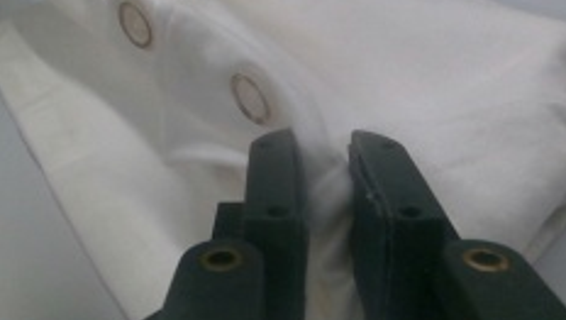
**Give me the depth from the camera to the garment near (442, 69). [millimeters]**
About 172 mm.

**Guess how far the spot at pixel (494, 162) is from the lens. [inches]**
About 4.9 in.

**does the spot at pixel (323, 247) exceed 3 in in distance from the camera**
Yes.

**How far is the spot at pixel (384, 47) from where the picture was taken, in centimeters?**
About 18.6 cm.

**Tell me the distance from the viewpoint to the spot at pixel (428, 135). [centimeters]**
About 14.2 cm.

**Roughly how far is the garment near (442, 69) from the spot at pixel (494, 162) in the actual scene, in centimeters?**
About 5.6 cm.

